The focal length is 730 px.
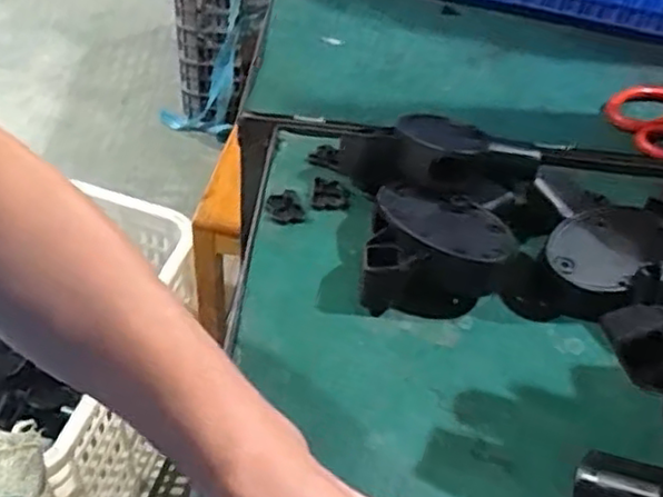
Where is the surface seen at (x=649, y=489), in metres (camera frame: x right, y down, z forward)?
(0.154, 0.117, 0.360)

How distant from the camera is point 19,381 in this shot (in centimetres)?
109.1

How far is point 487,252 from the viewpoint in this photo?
1.506 ft

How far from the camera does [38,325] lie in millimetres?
300

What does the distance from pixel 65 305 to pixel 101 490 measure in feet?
2.330

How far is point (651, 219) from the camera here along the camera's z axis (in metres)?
0.493

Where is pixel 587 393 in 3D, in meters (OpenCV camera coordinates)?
(0.153, 0.086, 0.442)

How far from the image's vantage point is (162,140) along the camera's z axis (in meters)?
1.664

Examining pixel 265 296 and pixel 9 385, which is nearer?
pixel 265 296

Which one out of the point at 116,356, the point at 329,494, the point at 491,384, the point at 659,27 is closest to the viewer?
the point at 329,494

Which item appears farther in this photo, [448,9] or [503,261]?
[448,9]

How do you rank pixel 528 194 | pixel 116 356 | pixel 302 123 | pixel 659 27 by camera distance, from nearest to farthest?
pixel 116 356 → pixel 528 194 → pixel 302 123 → pixel 659 27

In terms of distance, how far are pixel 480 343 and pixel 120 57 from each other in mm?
1542

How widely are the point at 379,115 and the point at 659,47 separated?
0.284 m

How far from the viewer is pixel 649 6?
2.194 feet

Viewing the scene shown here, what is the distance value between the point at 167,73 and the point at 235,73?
1.046 feet

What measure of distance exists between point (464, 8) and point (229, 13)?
841 mm

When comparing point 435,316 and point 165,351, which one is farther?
point 435,316

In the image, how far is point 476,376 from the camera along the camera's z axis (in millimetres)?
446

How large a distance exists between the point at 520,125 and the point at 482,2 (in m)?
0.186

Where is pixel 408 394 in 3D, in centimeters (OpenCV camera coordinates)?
(4.5, 8.6, 43.2)

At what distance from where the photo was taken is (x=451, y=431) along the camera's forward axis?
41.8 centimetres

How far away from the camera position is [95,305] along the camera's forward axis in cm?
29.1
